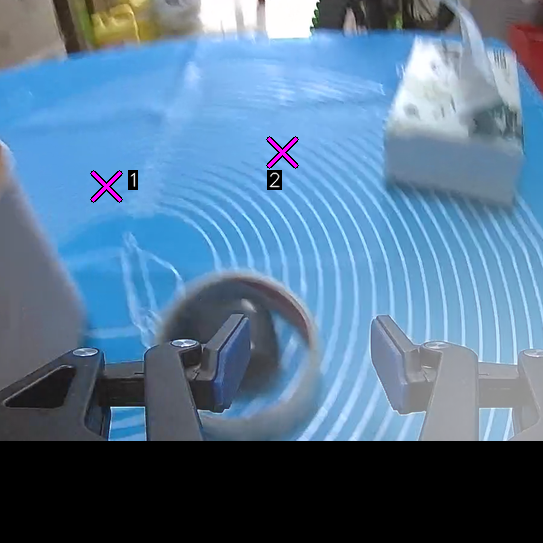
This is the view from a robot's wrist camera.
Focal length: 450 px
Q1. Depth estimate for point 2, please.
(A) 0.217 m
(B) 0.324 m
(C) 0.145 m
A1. B

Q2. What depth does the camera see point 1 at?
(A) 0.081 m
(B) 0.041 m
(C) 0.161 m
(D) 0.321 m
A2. D

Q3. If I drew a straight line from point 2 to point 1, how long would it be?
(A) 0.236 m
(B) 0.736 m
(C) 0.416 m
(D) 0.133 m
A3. D

